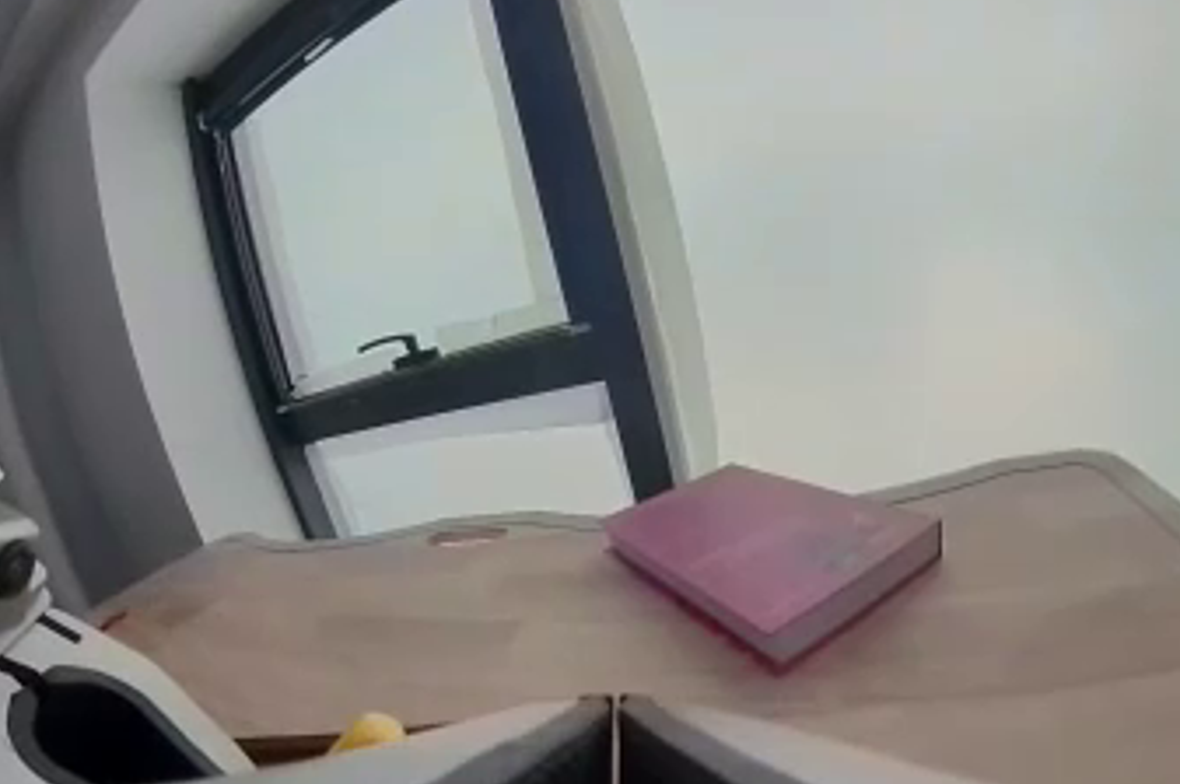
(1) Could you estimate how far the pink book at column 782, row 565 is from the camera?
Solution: 0.331 meters.
